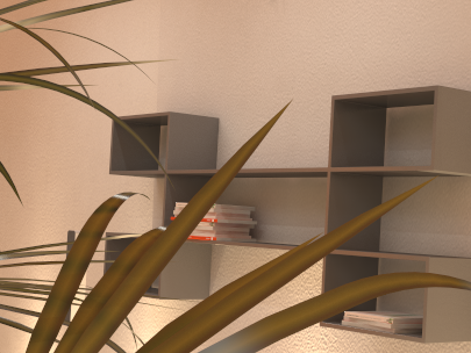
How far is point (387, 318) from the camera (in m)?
3.40
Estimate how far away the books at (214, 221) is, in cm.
419.7
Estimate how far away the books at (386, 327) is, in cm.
341.1
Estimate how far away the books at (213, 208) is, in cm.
420.6
